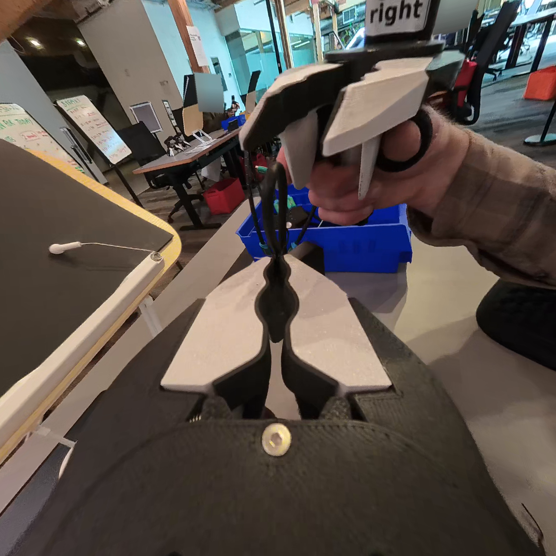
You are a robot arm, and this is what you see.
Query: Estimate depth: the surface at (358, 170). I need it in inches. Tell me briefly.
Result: Relative to the camera, the surface at (358, 170) sits at a depth of 6.6 inches.
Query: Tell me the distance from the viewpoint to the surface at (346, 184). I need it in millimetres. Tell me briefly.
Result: From the lens, the surface at (346, 184) is about 172 millimetres away.
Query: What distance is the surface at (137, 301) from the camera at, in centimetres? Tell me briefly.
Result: Seen from the camera, the surface at (137, 301) lies at a depth of 25.1 centimetres.
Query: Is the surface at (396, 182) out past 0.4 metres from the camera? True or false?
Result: false
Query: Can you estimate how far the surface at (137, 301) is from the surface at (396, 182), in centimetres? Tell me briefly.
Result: The distance of the surface at (396, 182) from the surface at (137, 301) is about 27.7 centimetres.
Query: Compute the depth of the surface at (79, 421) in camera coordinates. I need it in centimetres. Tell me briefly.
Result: Measured from the camera, the surface at (79, 421) is 33.9 centimetres away.
